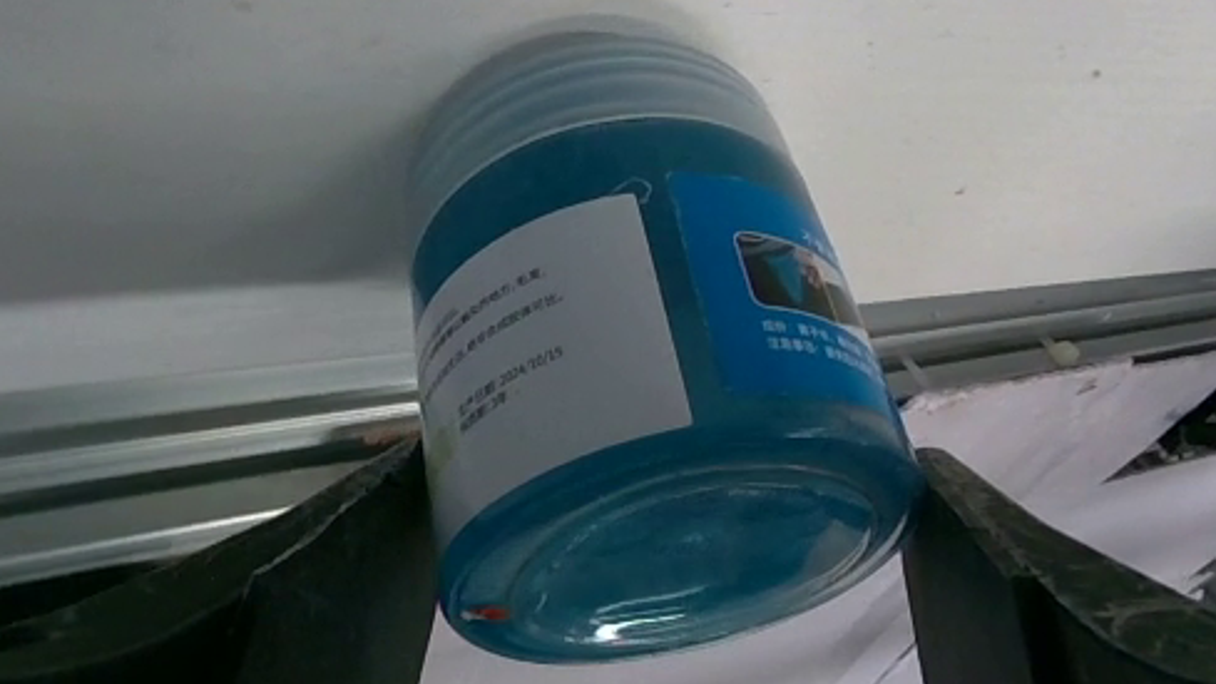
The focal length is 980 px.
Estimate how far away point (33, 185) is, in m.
0.129
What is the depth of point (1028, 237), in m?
0.256
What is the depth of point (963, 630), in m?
0.114
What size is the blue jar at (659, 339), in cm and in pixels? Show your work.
Actual size ~ 9.2 cm
Edges: (627, 28), (691, 644)
Apparent size = sqrt((691 - 627)**2 + (644 - 28)**2) = 619 px
